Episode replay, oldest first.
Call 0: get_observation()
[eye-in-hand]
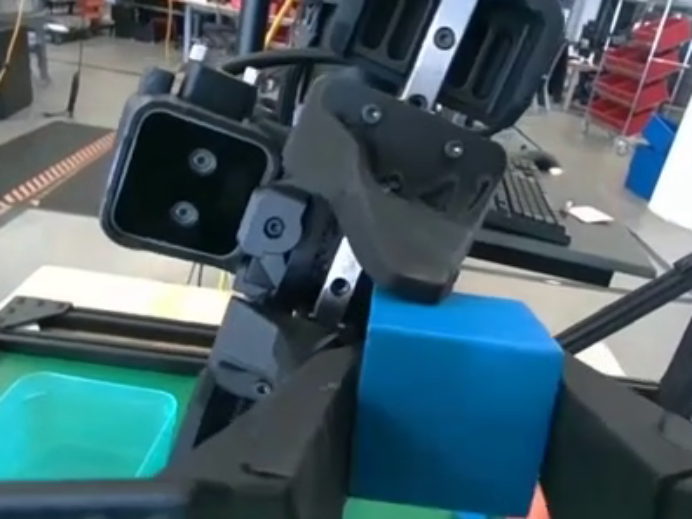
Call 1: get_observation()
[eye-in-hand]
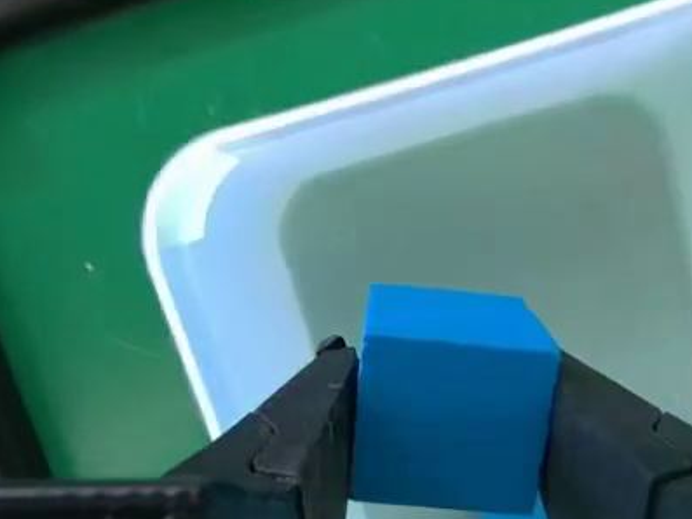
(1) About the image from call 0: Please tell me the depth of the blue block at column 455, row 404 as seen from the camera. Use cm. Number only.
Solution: 8.6
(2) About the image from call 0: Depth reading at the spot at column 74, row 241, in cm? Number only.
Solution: 254.8
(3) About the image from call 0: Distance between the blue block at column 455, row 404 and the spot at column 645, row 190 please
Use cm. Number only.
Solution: 425.6
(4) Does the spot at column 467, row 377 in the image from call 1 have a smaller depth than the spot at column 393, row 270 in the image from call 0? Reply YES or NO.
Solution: YES
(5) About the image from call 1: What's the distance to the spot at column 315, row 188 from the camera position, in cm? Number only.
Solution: 16.5
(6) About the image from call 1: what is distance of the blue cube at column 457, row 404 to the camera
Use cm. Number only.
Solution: 8.3
